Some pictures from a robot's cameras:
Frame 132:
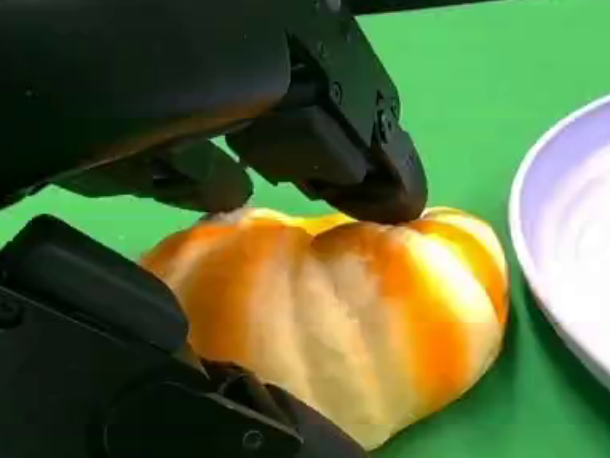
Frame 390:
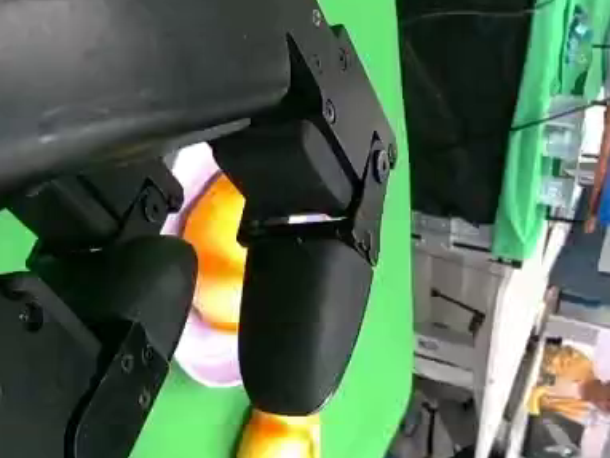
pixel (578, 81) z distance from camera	1175 millimeters
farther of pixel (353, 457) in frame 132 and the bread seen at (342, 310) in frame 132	The bread seen at (342, 310) in frame 132
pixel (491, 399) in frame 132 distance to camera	156 millimeters
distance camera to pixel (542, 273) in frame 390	1603 millimeters
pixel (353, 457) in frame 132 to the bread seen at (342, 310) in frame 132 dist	43 millimeters
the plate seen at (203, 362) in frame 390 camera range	386 millimeters
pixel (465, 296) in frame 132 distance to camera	148 millimeters
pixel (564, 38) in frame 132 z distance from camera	356 millimeters
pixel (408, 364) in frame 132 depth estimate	141 millimeters
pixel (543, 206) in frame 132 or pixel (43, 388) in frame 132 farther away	Pixel (543, 206) in frame 132
